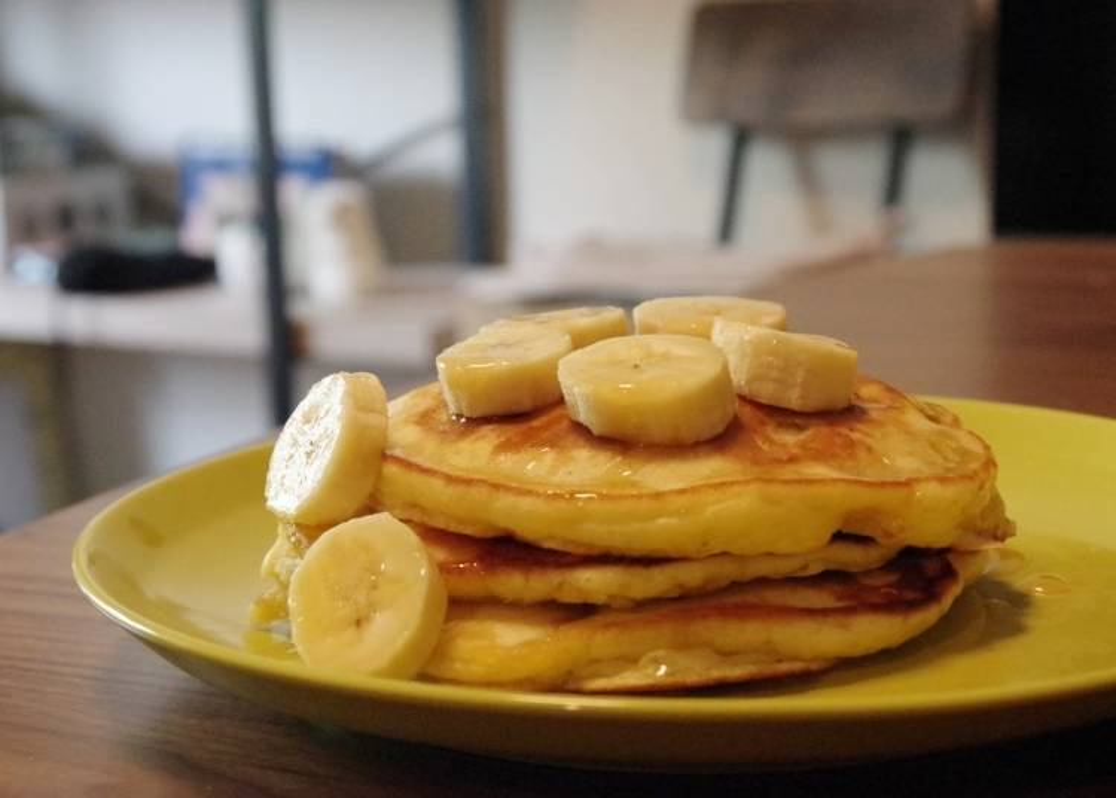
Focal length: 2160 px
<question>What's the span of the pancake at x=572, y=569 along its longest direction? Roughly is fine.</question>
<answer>4 inches</answer>
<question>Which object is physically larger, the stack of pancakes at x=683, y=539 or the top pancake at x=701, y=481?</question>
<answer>The stack of pancakes</answer>
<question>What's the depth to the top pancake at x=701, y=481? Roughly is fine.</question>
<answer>14 inches</answer>
